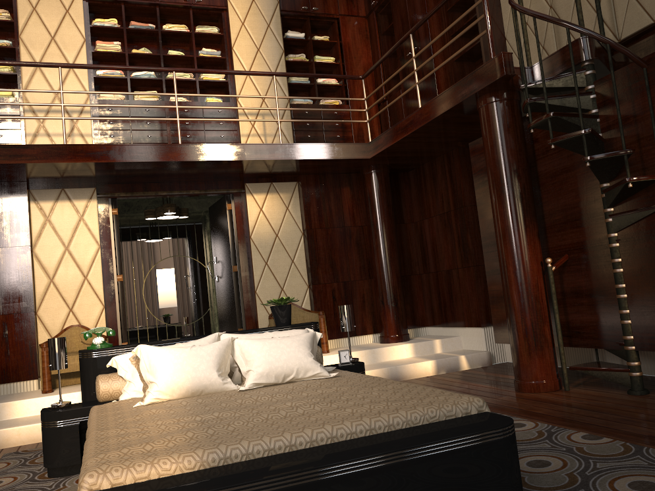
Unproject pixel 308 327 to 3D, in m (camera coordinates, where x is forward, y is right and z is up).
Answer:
(4.01, -0.13, -0.56)

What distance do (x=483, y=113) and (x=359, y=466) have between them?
330cm

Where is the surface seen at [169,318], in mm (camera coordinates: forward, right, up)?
(7681, -2085, -958)

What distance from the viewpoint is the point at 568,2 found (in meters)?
4.79

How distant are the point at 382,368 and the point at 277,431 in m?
3.37

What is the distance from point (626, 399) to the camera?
362 centimetres

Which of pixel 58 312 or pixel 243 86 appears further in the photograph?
pixel 243 86

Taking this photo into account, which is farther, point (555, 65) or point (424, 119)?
point (424, 119)

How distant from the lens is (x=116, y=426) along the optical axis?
7.97ft

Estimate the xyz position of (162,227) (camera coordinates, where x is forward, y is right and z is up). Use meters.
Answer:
(7.79, -2.20, 0.24)

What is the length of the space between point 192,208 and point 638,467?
6243 mm

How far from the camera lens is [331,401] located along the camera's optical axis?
240 centimetres

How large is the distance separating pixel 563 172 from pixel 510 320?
3.74ft

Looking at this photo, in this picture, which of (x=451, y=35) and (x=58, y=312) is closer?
(x=58, y=312)

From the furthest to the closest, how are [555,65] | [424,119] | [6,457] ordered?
[424,119] > [555,65] > [6,457]

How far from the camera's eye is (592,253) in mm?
4013

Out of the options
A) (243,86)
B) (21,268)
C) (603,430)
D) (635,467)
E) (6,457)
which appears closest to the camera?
(635,467)

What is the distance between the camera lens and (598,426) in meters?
3.08

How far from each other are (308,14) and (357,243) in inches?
109

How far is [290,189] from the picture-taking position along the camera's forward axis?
6.46 metres

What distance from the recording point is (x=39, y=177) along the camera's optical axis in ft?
17.6

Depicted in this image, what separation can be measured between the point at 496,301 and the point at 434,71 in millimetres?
2017

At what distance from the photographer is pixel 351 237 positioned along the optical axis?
6553 mm
